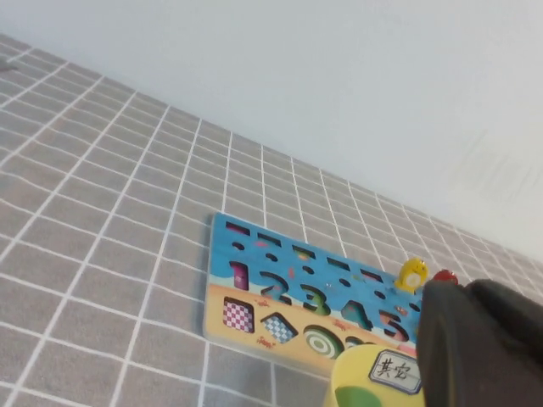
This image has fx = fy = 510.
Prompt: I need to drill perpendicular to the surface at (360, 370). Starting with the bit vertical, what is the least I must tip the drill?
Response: 77°

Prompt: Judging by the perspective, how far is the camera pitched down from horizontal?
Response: 23°

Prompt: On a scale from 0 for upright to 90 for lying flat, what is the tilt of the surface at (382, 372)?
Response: 10°

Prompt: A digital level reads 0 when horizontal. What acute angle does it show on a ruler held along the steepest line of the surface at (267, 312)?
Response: 3°

